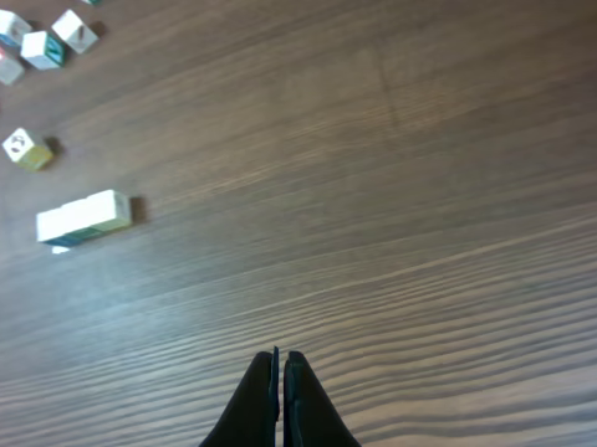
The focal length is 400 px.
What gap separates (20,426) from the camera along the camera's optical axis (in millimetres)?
384

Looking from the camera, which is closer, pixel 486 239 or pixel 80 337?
pixel 486 239

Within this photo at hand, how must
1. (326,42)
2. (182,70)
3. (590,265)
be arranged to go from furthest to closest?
(182,70), (326,42), (590,265)

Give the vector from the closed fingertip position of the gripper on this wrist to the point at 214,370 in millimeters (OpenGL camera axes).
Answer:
(-71, -98, -266)

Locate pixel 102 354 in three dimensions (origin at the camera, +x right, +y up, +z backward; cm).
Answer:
(-19.1, -12.8, -38.4)

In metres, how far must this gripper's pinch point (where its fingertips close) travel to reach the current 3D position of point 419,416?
0.28

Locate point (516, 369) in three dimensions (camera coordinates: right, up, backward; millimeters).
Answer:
(169, -113, -318)

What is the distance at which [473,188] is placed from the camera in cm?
35.4

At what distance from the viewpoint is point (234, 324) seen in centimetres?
36.7

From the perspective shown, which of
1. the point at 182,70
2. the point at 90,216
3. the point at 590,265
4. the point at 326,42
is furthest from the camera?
the point at 182,70

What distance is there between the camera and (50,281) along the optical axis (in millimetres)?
413

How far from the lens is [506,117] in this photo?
0.36 m

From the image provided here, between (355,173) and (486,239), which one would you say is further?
(355,173)

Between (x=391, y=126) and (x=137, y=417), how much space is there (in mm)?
359

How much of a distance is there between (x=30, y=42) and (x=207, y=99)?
0.761 ft

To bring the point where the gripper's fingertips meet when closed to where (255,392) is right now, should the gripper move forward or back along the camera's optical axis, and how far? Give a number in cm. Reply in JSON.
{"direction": "back", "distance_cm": 2.4}

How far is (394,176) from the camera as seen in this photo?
0.37m

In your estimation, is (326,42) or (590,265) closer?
(590,265)

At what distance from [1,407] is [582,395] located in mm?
522

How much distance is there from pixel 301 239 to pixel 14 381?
329 mm

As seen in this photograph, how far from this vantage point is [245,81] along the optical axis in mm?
420

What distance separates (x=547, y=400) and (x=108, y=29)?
0.58 meters

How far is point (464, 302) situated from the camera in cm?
33.5

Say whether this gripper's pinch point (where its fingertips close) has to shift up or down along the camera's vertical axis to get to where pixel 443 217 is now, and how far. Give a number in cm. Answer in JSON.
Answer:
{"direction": "up", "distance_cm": 3.9}

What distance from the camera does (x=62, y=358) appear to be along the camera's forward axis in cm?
39.1

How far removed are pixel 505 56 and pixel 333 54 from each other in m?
0.16

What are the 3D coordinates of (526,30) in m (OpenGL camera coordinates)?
(0.209, 0.177, -0.375)
